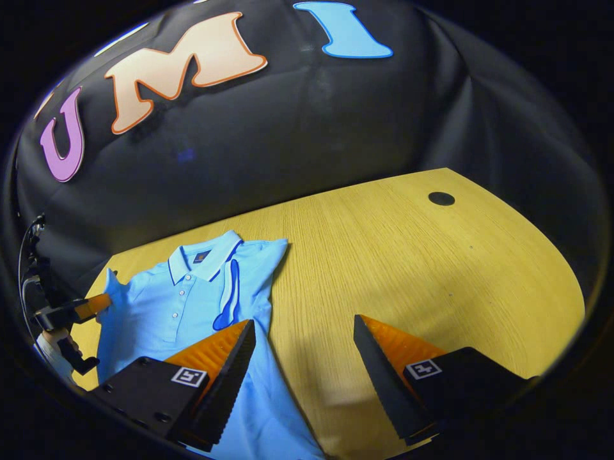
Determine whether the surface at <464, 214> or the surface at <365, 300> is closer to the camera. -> The surface at <365, 300> is closer.
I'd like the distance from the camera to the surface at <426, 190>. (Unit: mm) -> It's roughly 378 mm from the lens.
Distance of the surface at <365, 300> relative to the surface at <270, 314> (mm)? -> approx 115 mm
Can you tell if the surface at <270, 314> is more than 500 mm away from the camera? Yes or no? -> no
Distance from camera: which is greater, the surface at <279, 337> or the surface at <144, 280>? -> The surface at <144, 280> is deeper.
